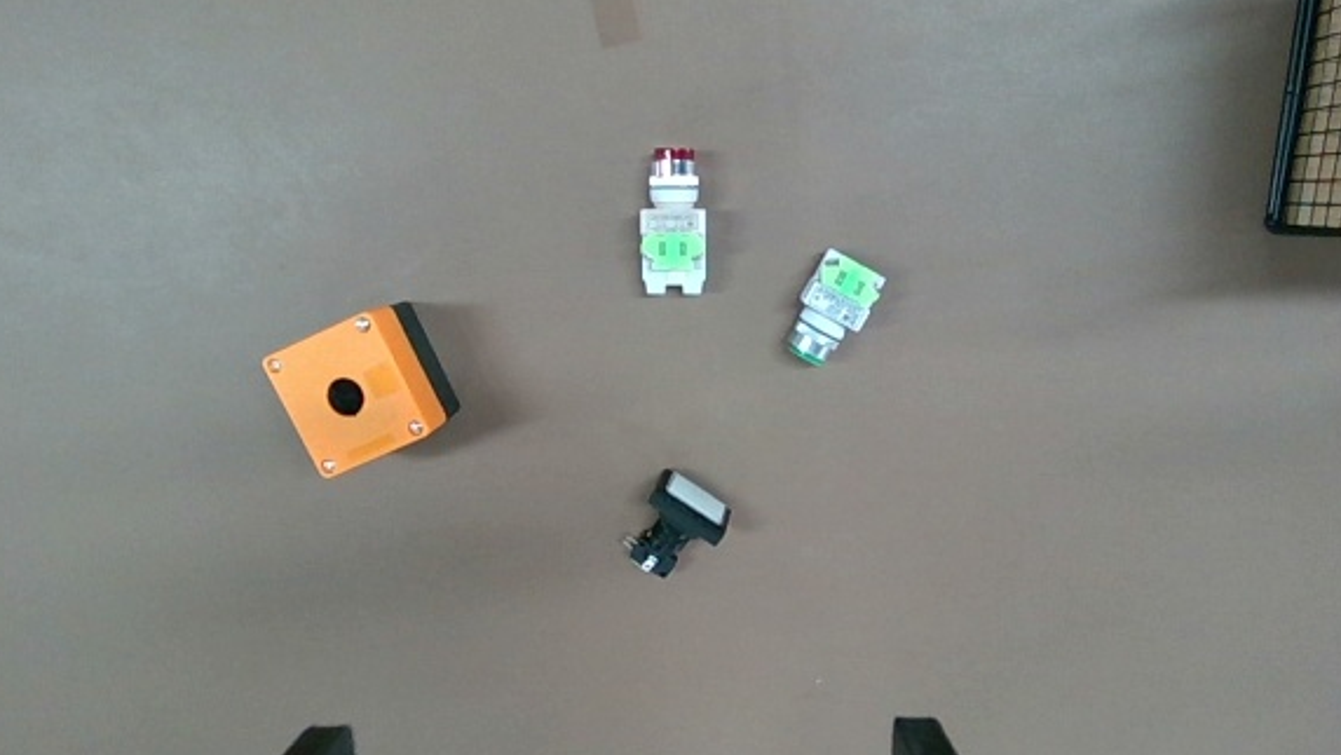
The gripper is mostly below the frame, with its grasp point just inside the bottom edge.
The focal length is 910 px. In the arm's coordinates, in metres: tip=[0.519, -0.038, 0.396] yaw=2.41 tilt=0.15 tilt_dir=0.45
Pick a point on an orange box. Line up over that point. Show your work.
Orange box: at (364, 390)
Spot straight below the gripper: (707, 353)
Error right in the picture: about -0.189 m
Error up in the picture: about -0.007 m
Picture right, in the arm's axes = (cos(yaw), sin(yaw)) = (cos(2.41), sin(2.41)) = (-0.744, 0.668)
Picture up, in the arm's axes = (-sin(yaw), cos(yaw)) = (-0.668, -0.744)
Move = error right * picture right + error up * picture up = -0.189 * (-0.744, 0.668) + (-0.007) * (-0.668, -0.744) = (0.145, -0.121) m
Goal = tip + move = (0.519, -0.038) + (0.145, -0.121) = (0.664, -0.159) m
Length of the move = sqrt(0.145^2 + (-0.121)^2) = 0.189 m
Lined up before moving (within 0.02 m)? 0.189 >= 0.02, so no
